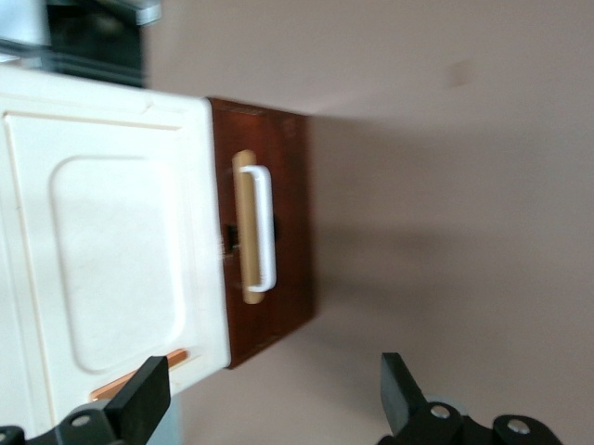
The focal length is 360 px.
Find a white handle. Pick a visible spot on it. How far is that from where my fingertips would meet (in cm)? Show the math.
Where the fingertips would meet: at (272, 342), depth ≈ 16.3 cm
White handle: at (263, 189), depth ≈ 46.3 cm
Forward = object depth − fingertip depth = 46.3 − 16.3 = 30.0 cm
Right of the fingertips ≈ -3.5 cm
Down from the fingertips ≈ -10.1 cm
Total distance = √(forward² + right² + down²) = √(30.0² + (-3.5)² + (-10.1)²) = 31.8 cm
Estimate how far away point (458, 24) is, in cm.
43.7
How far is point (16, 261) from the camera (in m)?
0.291
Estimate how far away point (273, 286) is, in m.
0.542
